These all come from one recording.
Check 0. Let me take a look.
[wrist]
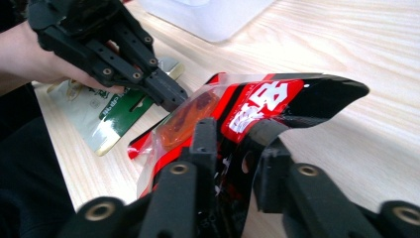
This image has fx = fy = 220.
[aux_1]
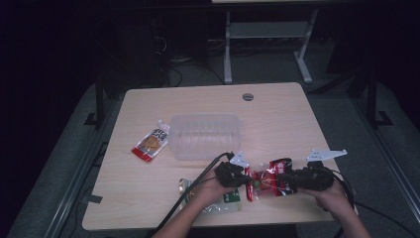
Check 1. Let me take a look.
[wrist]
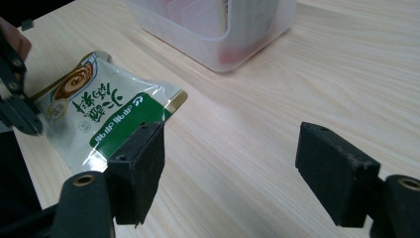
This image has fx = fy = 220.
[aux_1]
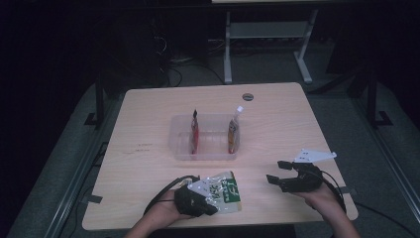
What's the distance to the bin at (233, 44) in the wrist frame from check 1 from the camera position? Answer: 21.0 centimeters.
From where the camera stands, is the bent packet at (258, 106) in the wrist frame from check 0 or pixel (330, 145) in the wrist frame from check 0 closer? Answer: The bent packet at (258, 106) in the wrist frame from check 0.
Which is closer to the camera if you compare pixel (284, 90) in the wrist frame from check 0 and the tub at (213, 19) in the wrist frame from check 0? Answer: Pixel (284, 90) in the wrist frame from check 0.
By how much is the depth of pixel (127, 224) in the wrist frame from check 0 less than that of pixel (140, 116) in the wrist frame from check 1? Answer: 15.7 centimeters.
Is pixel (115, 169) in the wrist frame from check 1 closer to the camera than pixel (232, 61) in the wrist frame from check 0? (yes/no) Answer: Yes.
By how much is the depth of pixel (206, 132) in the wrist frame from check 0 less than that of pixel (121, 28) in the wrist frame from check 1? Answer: 27.1 centimeters.
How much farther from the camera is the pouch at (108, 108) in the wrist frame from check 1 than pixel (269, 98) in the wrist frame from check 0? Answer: 13.6 centimeters.
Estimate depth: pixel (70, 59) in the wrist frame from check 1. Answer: 32.7 centimeters.
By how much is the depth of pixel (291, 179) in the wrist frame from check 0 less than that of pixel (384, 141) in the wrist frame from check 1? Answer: 9.8 centimeters.
